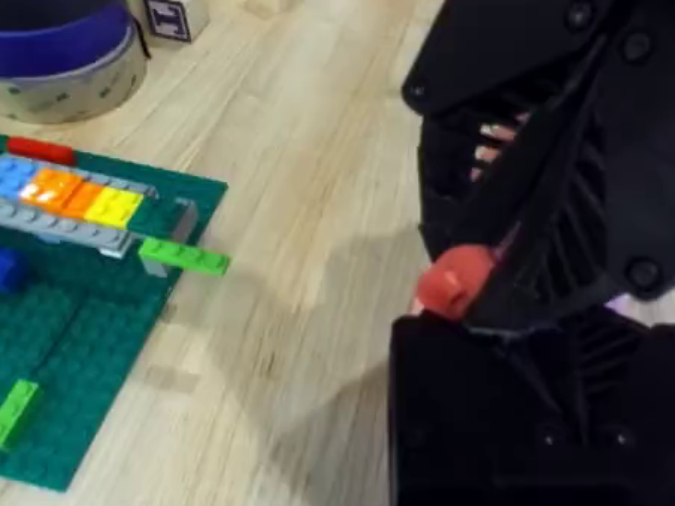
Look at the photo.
Judging from the image, how far is the green baseplate at pixel (39, 351) from the surface at (259, 296)? About 3.6 inches
Judging from the image, how far is the surface at (438, 263) from the surface at (239, 9)? About 12.0 inches
Judging from the image, how far is the surface at (348, 441) from the surface at (163, 284)? About 4.3 inches
Judging from the image, how far is the surface at (38, 366) from the surface at (17, 63)? About 6.6 inches
What is the distance between the camera and the surface at (348, 441)? About 8.5 inches
Which object, the surface at (438, 263) or the green baseplate at pixel (39, 351), has more distance to the camera? The green baseplate at pixel (39, 351)
